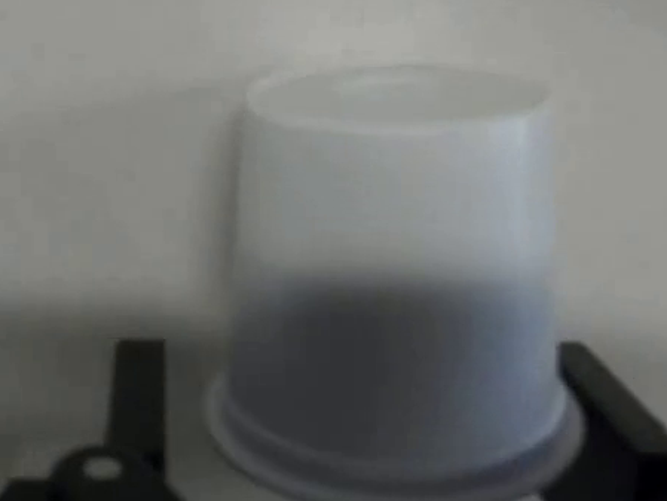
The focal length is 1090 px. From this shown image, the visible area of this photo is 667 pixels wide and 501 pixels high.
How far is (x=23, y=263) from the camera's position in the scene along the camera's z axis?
6.06 inches

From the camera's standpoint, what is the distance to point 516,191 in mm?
146

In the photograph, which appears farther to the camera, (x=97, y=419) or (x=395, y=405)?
(x=97, y=419)

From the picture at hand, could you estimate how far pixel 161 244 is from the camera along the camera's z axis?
15.8cm

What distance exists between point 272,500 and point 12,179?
0.074 m

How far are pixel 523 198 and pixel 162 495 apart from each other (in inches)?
2.45

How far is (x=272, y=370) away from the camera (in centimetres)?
14.7

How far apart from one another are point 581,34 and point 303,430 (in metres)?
0.067

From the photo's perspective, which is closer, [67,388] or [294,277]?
[294,277]

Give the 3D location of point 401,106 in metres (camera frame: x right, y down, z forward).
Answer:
(0.008, -0.018, 0.144)

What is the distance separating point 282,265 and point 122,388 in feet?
0.088

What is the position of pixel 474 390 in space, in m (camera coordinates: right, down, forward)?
(0.018, 0.018, 0.144)

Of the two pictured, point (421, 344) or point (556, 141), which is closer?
point (421, 344)

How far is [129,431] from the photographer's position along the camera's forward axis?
5.15 inches

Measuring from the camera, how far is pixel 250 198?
0.486 feet

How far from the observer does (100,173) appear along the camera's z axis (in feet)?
0.494

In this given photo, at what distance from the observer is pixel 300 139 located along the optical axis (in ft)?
0.460

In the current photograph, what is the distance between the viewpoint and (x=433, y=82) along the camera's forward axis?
5.93 inches

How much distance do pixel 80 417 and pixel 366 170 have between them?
6.5cm

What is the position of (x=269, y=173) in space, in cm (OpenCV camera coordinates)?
(-0.9, -1.0, 14.4)

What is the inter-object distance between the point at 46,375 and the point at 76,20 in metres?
0.056
